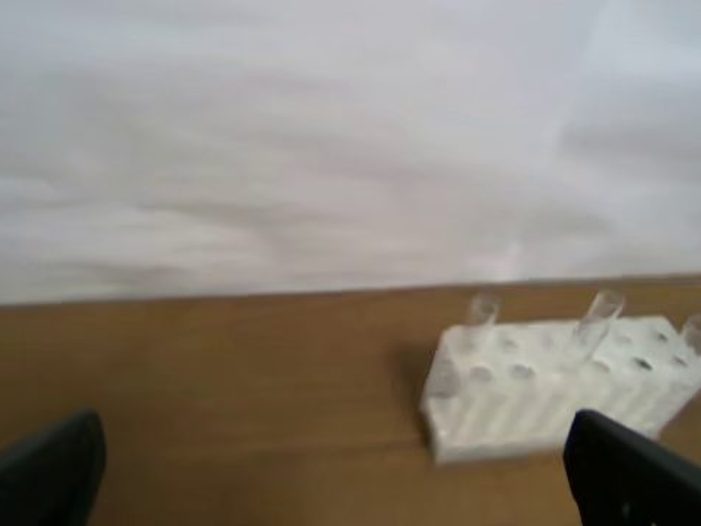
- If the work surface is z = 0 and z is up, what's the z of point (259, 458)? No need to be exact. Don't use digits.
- Zero inches.
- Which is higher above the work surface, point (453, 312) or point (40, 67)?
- Point (40, 67).
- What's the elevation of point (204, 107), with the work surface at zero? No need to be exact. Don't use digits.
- Eight inches.
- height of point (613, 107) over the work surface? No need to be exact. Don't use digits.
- Eight inches.
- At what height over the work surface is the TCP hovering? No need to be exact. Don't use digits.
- Ten inches.
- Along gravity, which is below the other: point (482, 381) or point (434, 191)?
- Point (482, 381).
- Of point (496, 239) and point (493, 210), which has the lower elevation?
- Point (496, 239).
